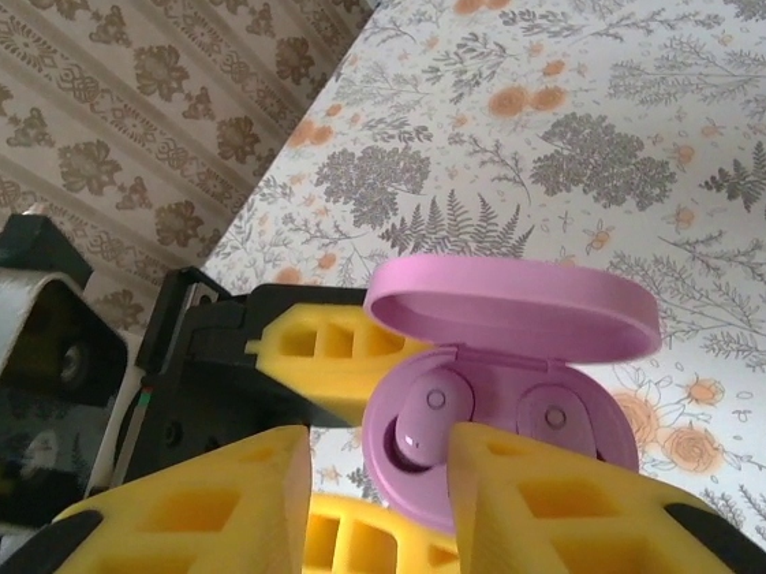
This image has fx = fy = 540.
From the current fingertip position, the case @ 509,321 is reached by moving 0.032 meters right, 0.002 meters up and 0.037 meters forward.
The separation between the fingertips and the earbud @ 440,399 measures 0.027 meters.
